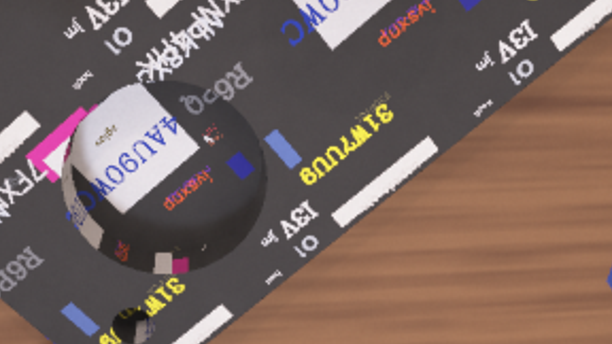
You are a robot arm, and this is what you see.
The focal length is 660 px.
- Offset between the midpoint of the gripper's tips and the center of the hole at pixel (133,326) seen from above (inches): 2.3 in
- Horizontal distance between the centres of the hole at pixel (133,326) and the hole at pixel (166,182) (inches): 1.6 in
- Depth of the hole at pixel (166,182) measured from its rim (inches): 0.5 in
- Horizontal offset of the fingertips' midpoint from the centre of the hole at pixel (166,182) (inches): 0.8 in
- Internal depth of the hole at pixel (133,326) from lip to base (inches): 0.5 in
